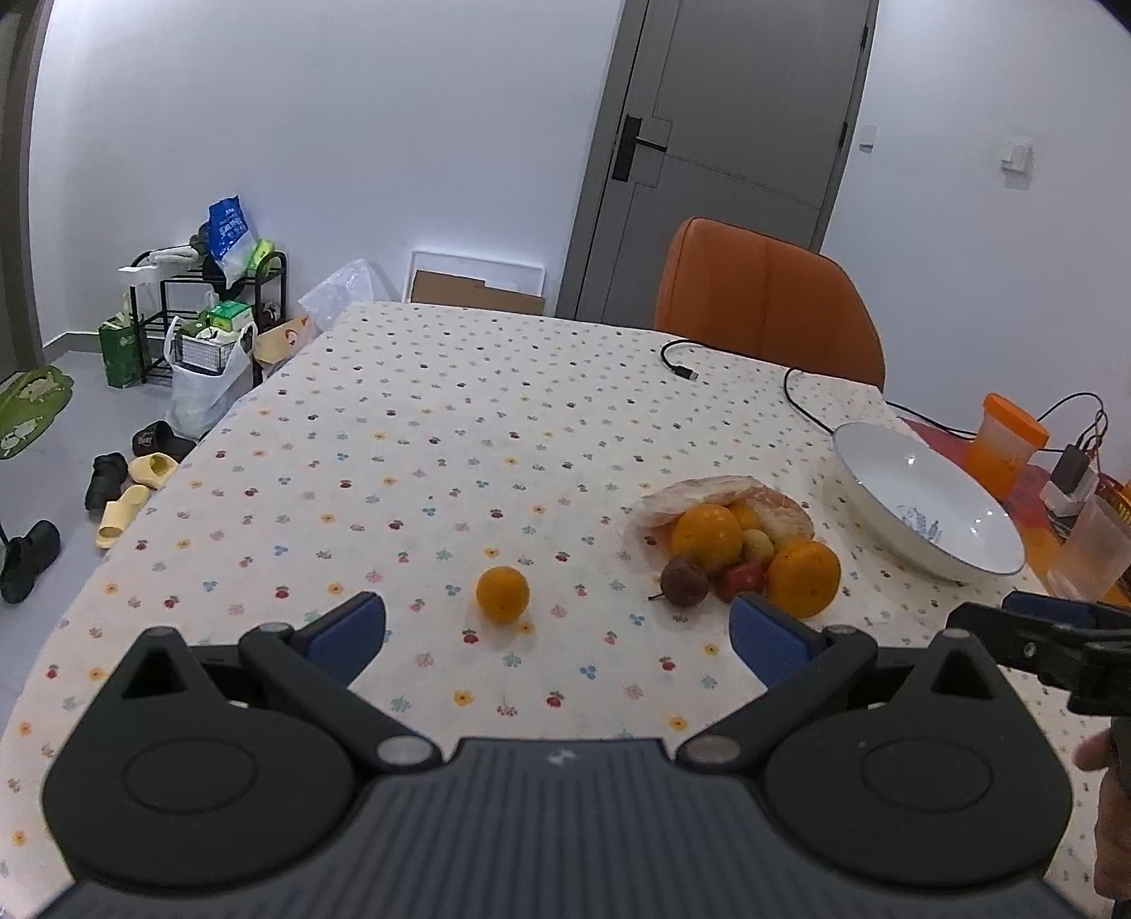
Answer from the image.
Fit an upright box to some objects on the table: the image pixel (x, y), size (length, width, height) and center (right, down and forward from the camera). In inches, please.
1. small orange fruit: [502, 594]; [0.9, 0.7, 0.8]; [-1.1, 2.4, 8.8] in

